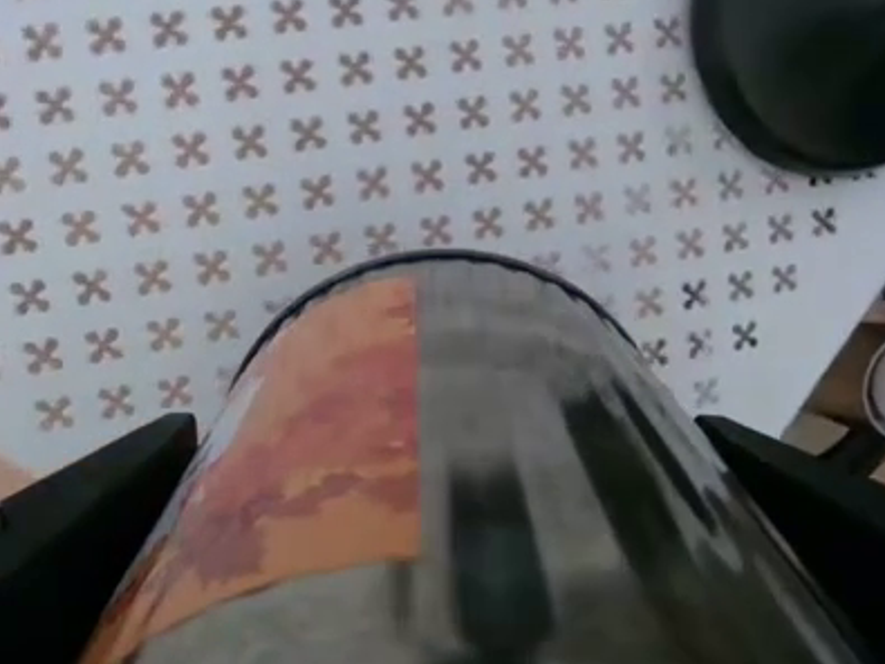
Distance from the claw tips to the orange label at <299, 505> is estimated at 0.050 meters.
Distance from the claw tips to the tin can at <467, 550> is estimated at 0.054 meters.
